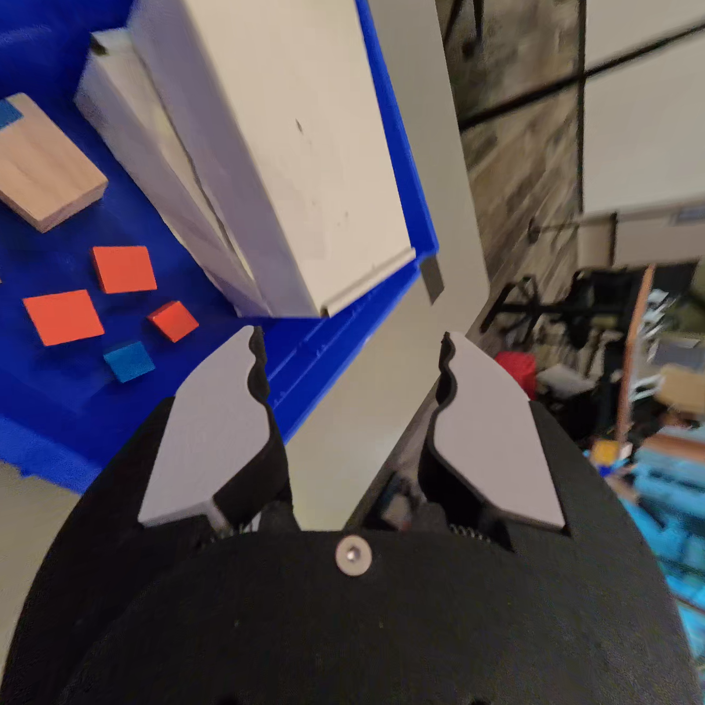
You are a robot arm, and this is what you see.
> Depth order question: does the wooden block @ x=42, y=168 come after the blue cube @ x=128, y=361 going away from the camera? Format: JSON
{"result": false}
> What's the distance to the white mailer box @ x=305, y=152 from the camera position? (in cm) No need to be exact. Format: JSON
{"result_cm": 15}
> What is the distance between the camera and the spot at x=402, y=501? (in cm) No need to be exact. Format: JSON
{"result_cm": 178}
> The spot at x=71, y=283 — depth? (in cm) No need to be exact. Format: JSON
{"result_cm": 18}
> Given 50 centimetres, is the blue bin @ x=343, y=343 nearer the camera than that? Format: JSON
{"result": true}
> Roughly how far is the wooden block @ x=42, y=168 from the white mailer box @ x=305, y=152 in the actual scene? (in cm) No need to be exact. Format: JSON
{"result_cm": 12}
